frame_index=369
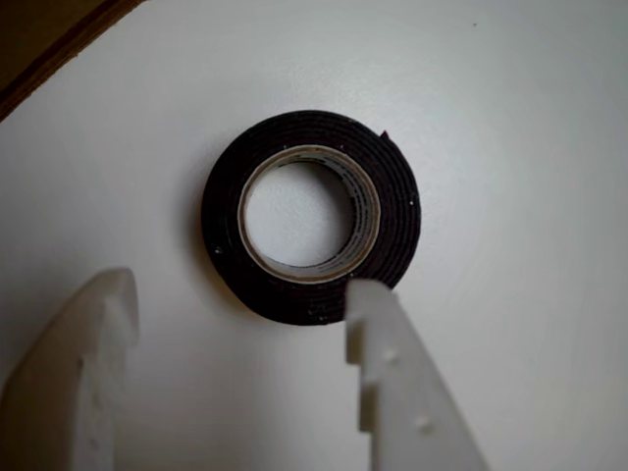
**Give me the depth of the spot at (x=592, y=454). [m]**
0.201 meters

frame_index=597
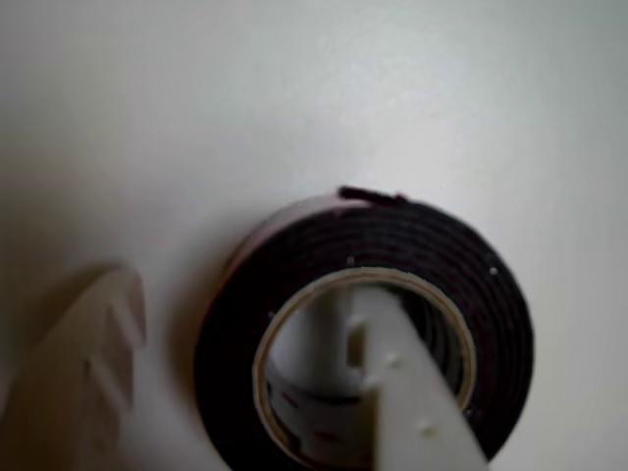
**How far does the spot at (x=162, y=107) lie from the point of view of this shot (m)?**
0.118 meters

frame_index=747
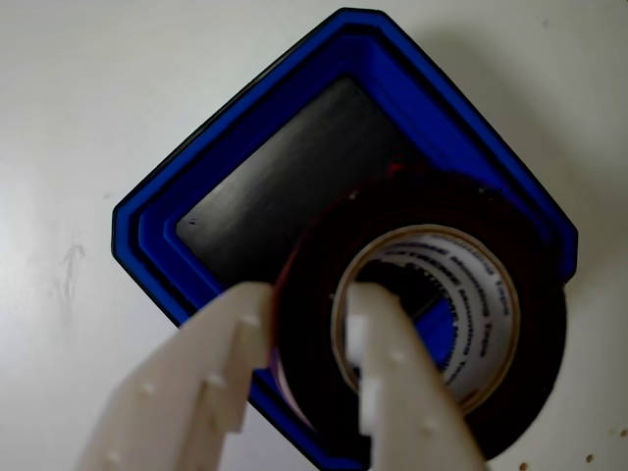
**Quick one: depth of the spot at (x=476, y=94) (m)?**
0.245 meters

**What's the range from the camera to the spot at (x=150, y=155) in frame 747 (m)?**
0.236 meters

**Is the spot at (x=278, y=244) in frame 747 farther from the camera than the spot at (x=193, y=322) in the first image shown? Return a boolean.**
true

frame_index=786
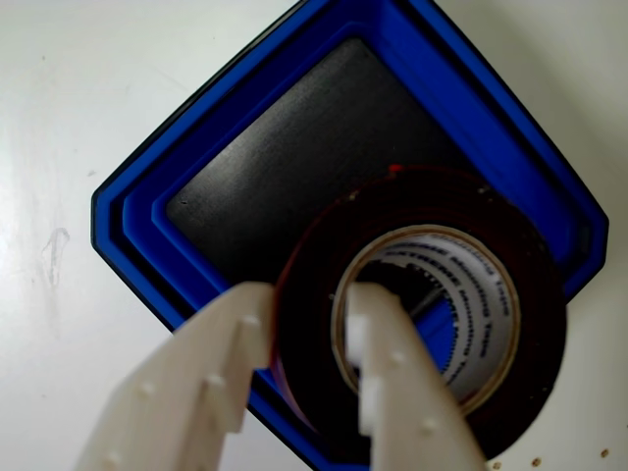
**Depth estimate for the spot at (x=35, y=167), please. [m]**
0.220 meters

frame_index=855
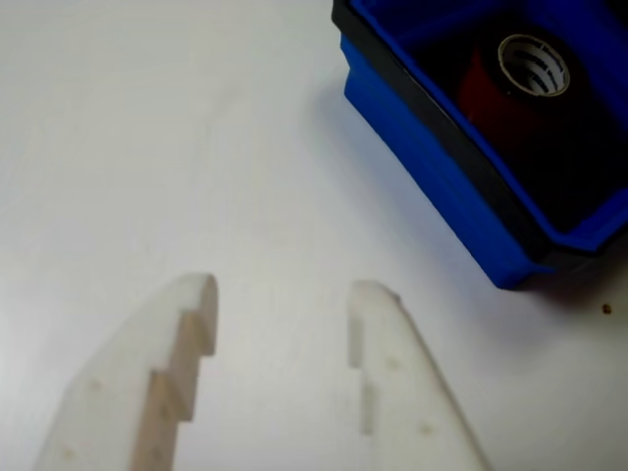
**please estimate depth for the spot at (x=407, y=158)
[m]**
0.297 meters

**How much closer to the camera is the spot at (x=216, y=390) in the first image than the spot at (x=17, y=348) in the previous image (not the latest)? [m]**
0.047 meters

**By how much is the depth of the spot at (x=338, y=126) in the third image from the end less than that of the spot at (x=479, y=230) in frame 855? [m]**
0.039 meters

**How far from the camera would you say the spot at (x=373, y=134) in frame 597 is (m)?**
0.127 meters

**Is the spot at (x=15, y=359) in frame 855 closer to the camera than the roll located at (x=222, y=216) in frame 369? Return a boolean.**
false

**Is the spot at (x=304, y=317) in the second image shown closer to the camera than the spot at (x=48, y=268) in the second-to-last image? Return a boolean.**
true

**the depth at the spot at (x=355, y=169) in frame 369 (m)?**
0.160 meters

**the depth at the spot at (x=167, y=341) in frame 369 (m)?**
0.172 meters

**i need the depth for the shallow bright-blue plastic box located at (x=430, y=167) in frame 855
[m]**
0.276 meters

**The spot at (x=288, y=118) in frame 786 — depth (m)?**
0.214 meters

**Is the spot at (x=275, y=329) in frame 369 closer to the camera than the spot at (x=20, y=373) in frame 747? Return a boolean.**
true

